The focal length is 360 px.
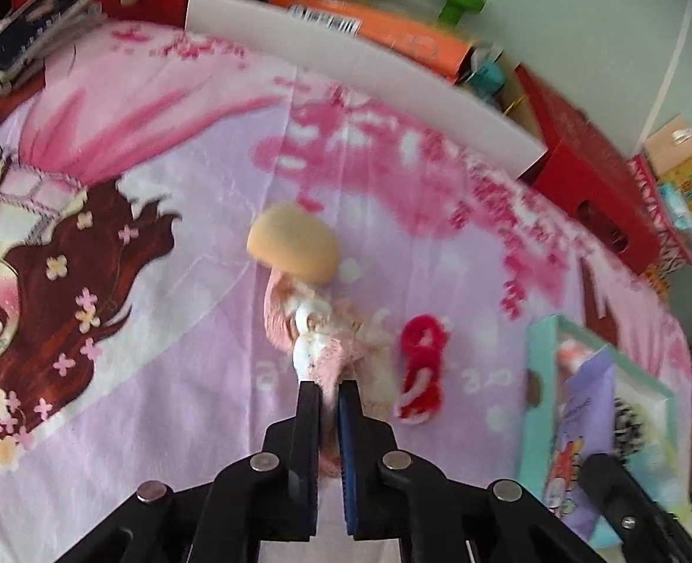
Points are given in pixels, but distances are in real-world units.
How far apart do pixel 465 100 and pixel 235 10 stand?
240 mm

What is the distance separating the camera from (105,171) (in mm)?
172

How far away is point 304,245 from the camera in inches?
6.64

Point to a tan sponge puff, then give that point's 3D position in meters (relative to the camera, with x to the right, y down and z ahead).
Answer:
(292, 242), at (-0.025, -0.018, 0.167)

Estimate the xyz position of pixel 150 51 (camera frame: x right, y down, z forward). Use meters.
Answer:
(-0.161, -0.199, 0.228)

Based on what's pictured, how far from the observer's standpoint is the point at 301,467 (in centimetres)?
7.3

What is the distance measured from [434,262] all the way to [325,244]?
0.315 ft

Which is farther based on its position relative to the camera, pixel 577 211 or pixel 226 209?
pixel 577 211

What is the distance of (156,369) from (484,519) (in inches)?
5.61

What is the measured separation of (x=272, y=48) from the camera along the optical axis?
29.3 centimetres

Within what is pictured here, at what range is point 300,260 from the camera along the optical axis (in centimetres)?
16.8

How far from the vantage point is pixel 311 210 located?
0.216 meters

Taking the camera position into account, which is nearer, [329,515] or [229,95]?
[329,515]

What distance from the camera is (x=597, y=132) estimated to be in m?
0.527

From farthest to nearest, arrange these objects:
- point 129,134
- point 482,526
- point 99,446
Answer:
1. point 129,134
2. point 99,446
3. point 482,526

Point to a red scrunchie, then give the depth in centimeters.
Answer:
(421, 366), 18.0 centimeters

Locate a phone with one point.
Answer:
(43,19)

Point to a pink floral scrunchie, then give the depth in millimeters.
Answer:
(319,336), 130 millimeters

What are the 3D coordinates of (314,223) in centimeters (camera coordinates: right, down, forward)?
(-1.6, -2.8, 17.7)

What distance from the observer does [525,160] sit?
0.353m

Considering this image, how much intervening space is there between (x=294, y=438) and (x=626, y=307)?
452 mm
